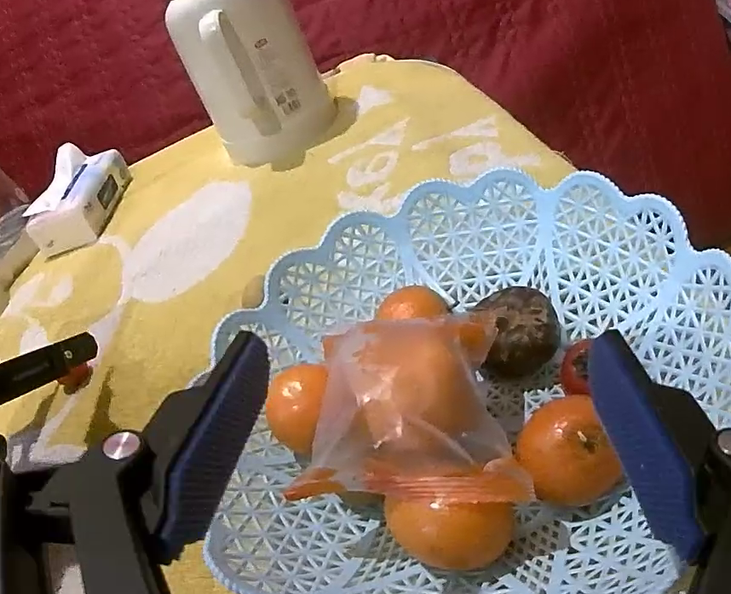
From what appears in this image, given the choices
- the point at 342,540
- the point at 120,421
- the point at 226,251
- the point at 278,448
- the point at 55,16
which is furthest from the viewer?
the point at 55,16

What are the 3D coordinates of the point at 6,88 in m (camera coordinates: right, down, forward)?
(-0.833, -0.418, 0.914)

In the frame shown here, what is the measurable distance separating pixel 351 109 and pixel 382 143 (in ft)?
0.344

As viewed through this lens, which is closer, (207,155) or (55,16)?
(207,155)

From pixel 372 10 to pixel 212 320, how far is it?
76.5 centimetres

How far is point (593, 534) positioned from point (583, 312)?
10.4 cm

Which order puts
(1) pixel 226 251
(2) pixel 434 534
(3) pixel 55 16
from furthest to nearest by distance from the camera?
(3) pixel 55 16 > (1) pixel 226 251 > (2) pixel 434 534

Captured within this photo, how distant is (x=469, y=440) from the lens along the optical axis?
6.48 inches

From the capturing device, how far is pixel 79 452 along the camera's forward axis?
0.957ft

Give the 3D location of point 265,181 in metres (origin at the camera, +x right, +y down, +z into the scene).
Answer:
(-0.089, -0.099, 0.447)

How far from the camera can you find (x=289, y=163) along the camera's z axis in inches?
17.97

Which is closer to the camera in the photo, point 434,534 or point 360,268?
point 434,534

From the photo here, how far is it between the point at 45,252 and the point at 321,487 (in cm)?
51.7

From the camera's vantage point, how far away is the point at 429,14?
868 millimetres

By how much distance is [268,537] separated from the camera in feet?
0.572

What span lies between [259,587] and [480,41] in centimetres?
96.6

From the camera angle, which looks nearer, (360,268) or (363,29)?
(360,268)

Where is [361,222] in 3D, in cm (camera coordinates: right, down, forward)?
(-0.2, -3.7, 26.0)

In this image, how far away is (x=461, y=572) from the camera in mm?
165

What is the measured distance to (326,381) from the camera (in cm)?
18.5

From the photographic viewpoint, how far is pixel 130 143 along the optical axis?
0.981 metres

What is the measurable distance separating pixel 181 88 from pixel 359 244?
851mm

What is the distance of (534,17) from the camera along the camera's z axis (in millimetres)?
858
